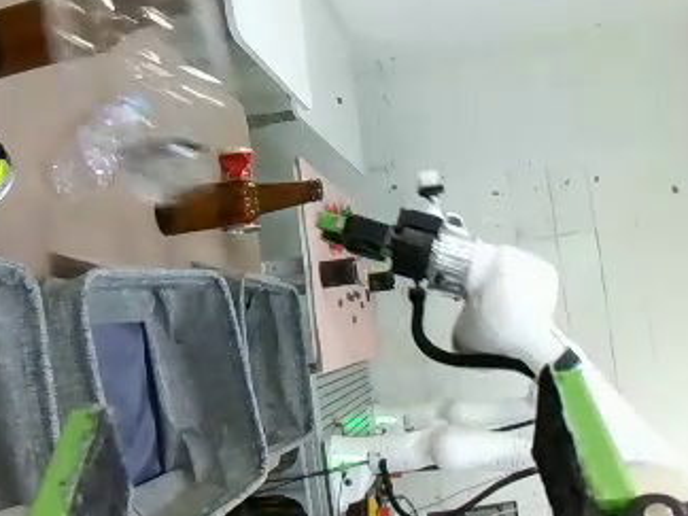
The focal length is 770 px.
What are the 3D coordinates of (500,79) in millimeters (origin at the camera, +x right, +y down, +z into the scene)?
(767, -859, 3634)

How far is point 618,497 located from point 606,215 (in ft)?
11.820

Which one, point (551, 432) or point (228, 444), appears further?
point (228, 444)

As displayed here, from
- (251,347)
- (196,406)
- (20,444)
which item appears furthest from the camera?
(251,347)

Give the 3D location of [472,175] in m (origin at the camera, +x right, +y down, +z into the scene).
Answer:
(0.621, -0.394, 3.666)

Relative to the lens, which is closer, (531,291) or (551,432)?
(551,432)

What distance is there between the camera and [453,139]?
3.693 metres

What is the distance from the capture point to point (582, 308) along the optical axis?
11.491 feet

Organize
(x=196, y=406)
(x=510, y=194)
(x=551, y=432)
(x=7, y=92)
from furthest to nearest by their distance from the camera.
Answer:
1. (x=510, y=194)
2. (x=196, y=406)
3. (x=7, y=92)
4. (x=551, y=432)

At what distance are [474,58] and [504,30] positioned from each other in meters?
0.326

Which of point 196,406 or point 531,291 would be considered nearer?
point 196,406

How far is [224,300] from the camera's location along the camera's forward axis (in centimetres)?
78.7

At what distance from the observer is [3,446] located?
45.8cm

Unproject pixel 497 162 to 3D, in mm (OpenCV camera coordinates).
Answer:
(742, -451, 3632)

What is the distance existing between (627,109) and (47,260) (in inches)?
132.06

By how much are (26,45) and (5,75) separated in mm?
49

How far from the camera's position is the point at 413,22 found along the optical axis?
3170 millimetres

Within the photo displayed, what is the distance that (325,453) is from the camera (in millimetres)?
2052

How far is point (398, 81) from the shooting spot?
376.2cm

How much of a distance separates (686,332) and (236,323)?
3.100 m

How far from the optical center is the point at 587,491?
10.6 cm

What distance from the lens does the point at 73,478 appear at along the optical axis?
113 mm

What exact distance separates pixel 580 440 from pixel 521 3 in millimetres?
3214
